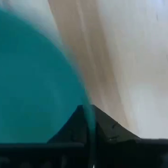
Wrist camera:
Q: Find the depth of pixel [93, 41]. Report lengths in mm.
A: 126 mm.
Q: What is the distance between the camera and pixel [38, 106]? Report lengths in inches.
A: 5 in.
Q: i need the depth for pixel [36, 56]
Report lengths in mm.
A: 120 mm.
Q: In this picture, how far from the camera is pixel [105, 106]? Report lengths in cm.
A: 14 cm.
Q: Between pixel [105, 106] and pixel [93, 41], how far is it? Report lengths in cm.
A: 6 cm.
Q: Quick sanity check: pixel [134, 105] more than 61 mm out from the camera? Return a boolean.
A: True
